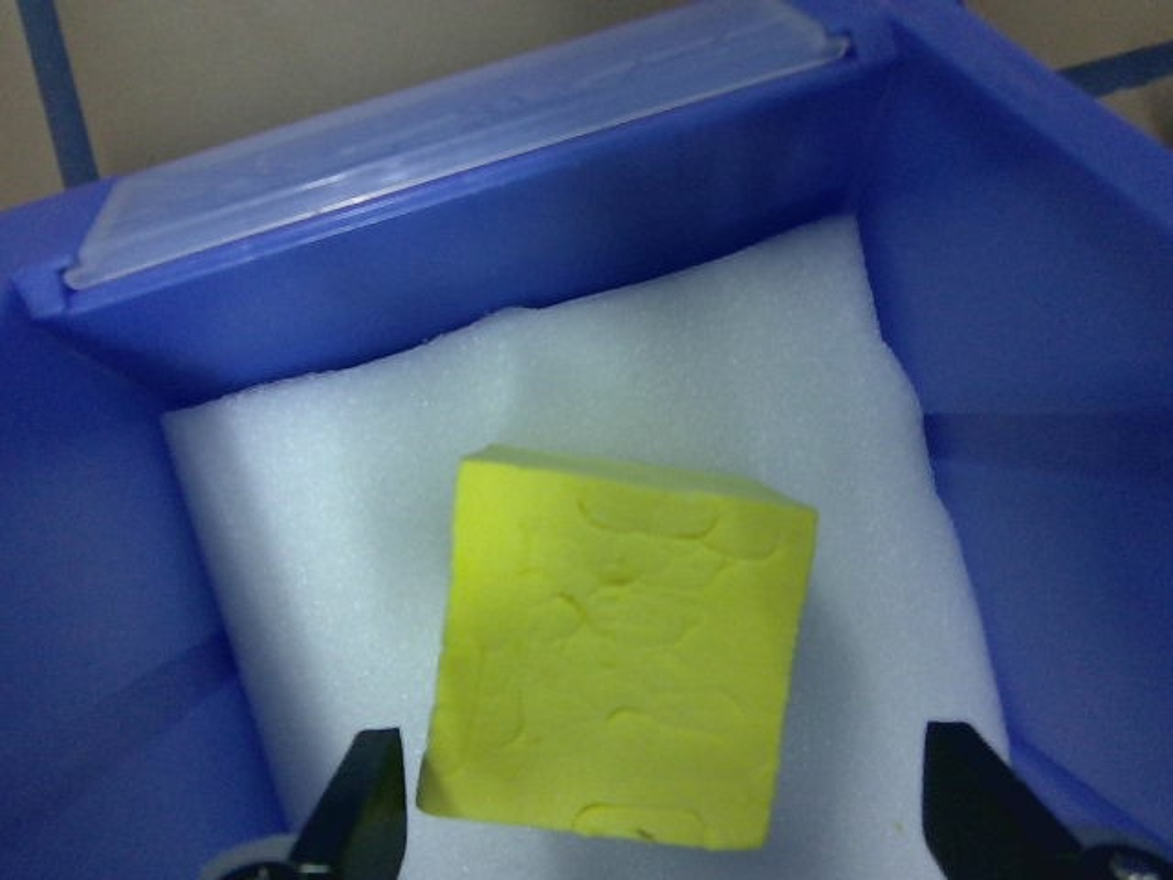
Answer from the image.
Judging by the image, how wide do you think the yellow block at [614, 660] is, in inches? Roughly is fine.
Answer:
2
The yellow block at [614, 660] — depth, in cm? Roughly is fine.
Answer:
14
